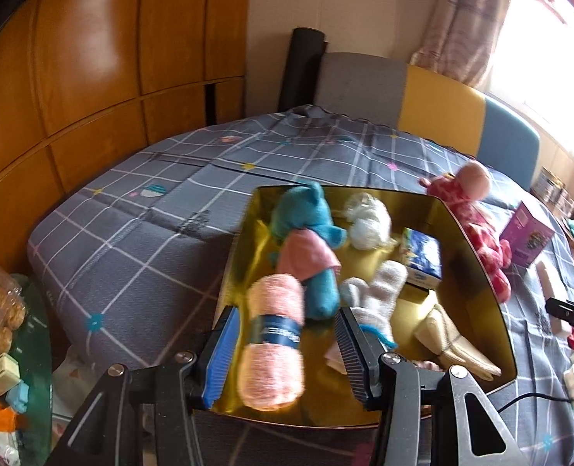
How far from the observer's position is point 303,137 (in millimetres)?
683

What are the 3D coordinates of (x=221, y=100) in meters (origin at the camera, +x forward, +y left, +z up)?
(1.044, 0.329, 0.681)

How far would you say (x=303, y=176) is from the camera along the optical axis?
466 mm

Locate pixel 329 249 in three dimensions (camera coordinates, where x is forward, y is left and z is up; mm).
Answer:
(241, -43, -17)

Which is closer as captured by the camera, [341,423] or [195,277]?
[341,423]

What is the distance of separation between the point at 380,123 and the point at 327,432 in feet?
3.335

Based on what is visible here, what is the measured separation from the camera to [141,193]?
1.353ft

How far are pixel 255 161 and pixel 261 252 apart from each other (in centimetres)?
29.1

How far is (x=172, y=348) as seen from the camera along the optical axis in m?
0.194

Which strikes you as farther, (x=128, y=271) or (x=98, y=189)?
(x=98, y=189)

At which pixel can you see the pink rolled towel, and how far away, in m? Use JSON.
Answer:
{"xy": [275, 338], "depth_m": 0.171}

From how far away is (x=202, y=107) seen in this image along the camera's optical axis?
959 millimetres

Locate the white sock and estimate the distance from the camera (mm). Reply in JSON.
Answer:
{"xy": [377, 303], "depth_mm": 197}

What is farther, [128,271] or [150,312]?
[128,271]

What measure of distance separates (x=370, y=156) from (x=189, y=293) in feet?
1.835

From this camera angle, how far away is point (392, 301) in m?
0.199

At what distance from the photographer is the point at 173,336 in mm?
204

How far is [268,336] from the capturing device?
0.171m

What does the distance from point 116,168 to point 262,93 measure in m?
1.000
